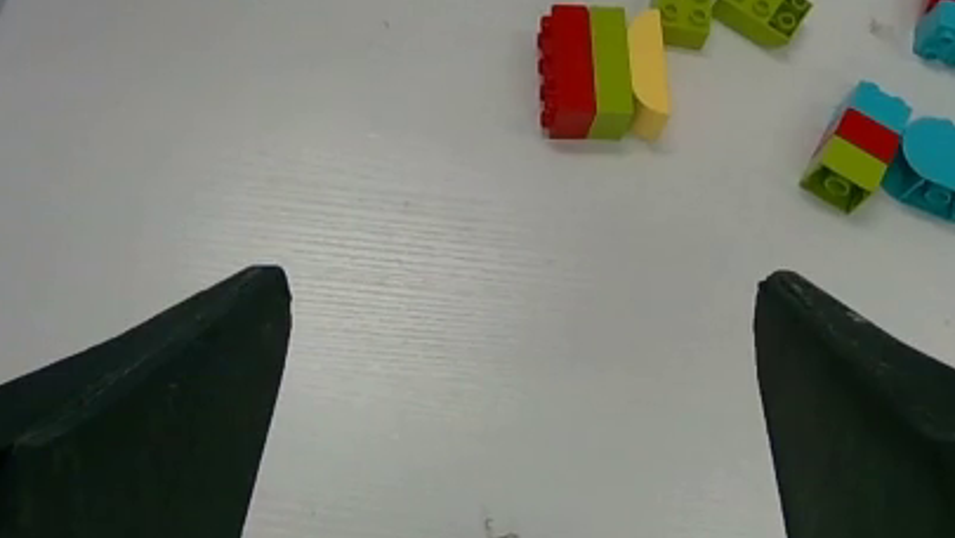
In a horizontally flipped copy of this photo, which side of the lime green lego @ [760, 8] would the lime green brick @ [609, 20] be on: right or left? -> right
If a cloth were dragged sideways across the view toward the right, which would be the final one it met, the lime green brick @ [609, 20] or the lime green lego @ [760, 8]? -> the lime green lego
